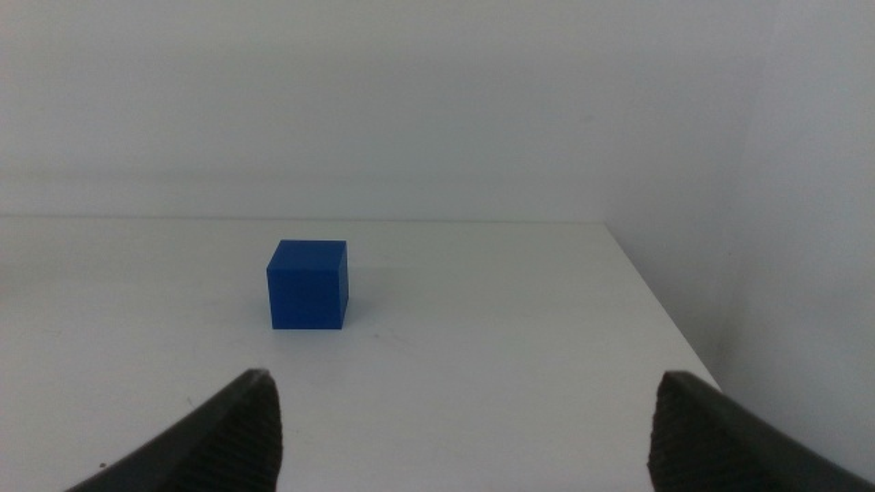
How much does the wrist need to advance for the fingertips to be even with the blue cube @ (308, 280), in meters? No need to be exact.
0.31 m.
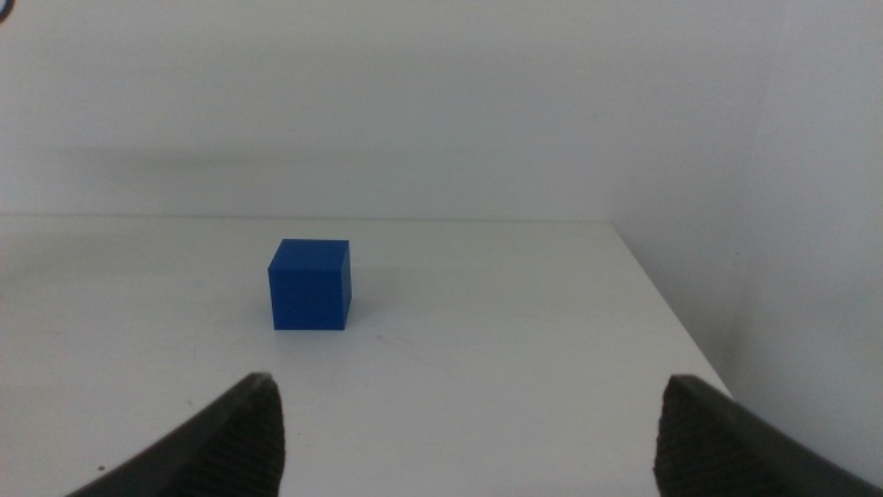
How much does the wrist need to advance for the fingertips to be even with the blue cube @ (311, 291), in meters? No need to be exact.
0.31 m.
